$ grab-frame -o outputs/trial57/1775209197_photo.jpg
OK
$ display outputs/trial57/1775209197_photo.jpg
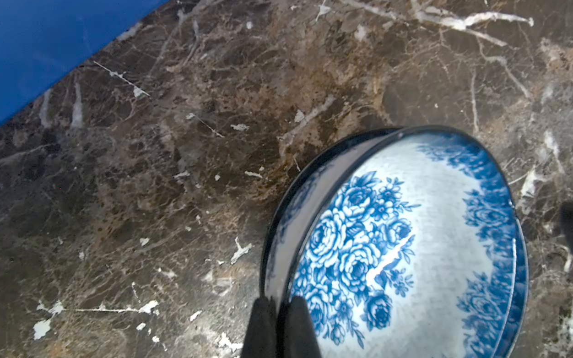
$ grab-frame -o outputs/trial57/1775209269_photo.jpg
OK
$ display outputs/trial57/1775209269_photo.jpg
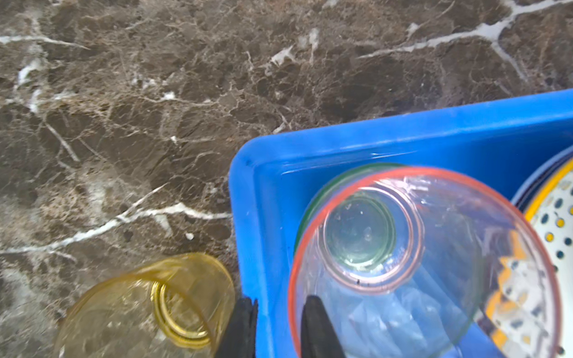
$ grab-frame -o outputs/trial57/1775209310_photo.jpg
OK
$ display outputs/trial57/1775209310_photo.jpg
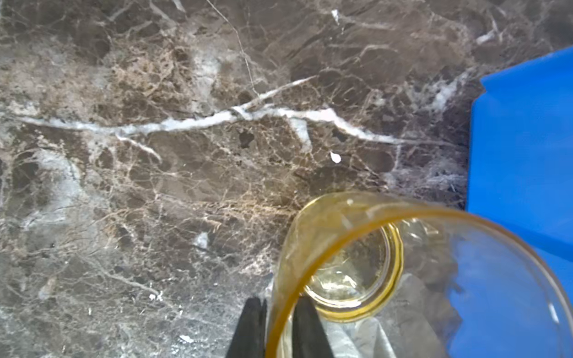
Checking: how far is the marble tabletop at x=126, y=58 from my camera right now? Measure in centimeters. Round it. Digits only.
15
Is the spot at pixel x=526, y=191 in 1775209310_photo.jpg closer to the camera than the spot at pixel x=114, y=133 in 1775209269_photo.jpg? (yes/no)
yes
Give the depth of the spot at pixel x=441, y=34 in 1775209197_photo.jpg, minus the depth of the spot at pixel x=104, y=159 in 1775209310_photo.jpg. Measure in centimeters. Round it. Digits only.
3
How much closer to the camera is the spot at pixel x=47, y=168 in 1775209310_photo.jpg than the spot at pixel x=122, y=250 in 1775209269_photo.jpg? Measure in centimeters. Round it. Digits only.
9
